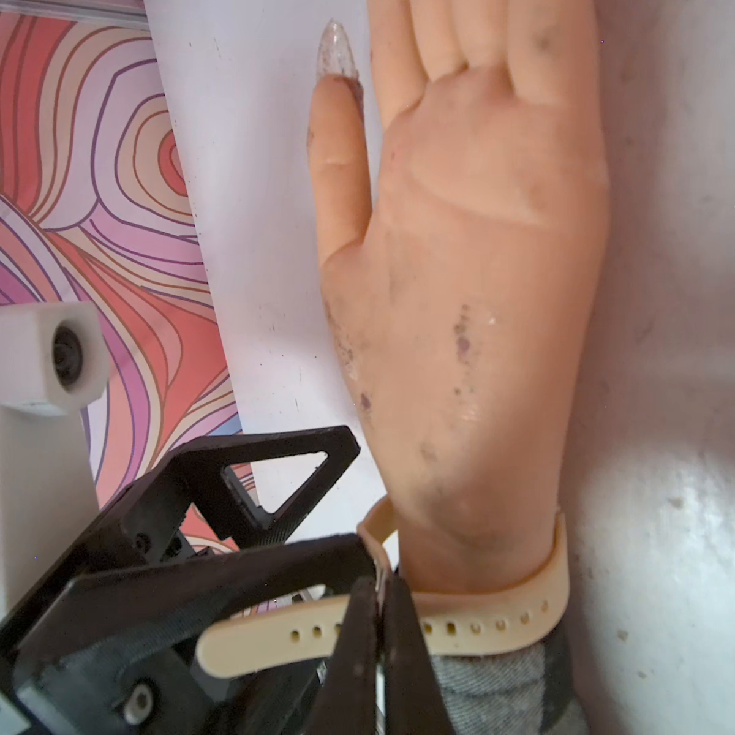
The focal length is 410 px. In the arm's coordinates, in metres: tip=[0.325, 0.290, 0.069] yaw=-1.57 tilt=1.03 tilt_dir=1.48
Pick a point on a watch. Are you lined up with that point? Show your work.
Watch: at (498, 619)
Spot straight below the gripper: (445, 574)
Error right in the picture ≈ 0.012 m
Error up in the picture ≈ -0.005 m
Picture right, in the arm's axes = (cos(yaw), sin(yaw)) = (cos(-1.57), sin(-1.57)) = (0.001, -1.000)
Picture up, in the arm's axes = (-sin(yaw), cos(yaw)) = (1.000, 0.001)
Move = error right · picture right + error up · picture up = 0.012 · (0.001, -1.000) + (-0.005) · (1.000, 0.001) = (-0.005, -0.012) m
New position = tip + move = (0.325, 0.290) + (-0.005, -0.012) = (0.320, 0.278) m
Distance to move = √((-0.005)² + (-0.012)²) = 0.013 m
Lined up (within 0.02 m)? 0.013 < 0.02, so yes
